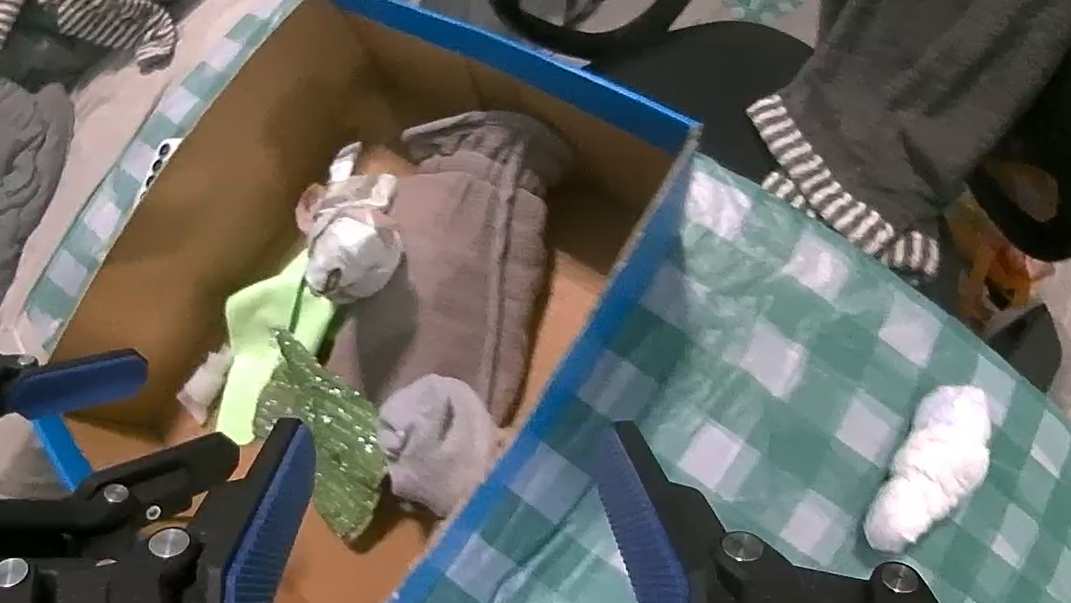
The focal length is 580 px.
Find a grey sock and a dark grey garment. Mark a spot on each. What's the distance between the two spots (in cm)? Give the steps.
Grey sock: at (438, 435), depth: about 23.3 cm
Dark grey garment: at (914, 107), depth: about 39.8 cm
Difference in the image plane: about 50.5 cm
Depth difference = 39.8 - 23.3 = 16.5 cm
Distance = sqrt(difference in the image plane^2 + depth difference^2) = sqrt(50.5^2 + 16.5^2) = 53.1 cm
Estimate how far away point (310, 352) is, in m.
0.327
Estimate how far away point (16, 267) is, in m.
0.868
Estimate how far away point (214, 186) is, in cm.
31.3
